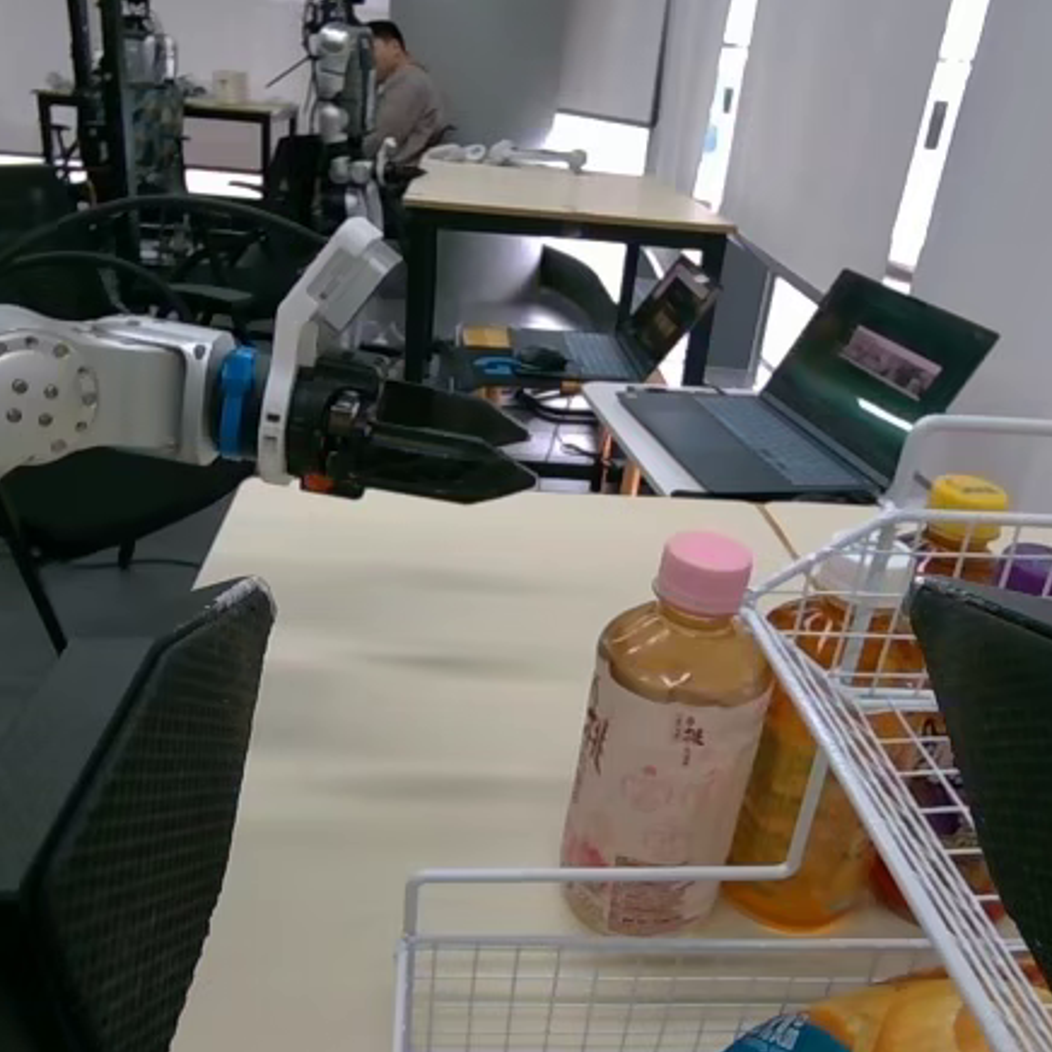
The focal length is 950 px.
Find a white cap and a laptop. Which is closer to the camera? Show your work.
White cap: pixel (867, 575), depth: about 25.0 cm
Laptop: pixel (884, 358), depth: about 121.0 cm
Comparison: 25.0 < 121.0
Answer: white cap
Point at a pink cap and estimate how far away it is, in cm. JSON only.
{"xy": [705, 568], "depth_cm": 31.6}
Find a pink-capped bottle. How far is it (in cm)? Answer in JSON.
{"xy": [684, 681], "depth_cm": 31.4}
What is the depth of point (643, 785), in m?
0.33
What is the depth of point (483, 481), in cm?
40.9
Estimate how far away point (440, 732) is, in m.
0.45
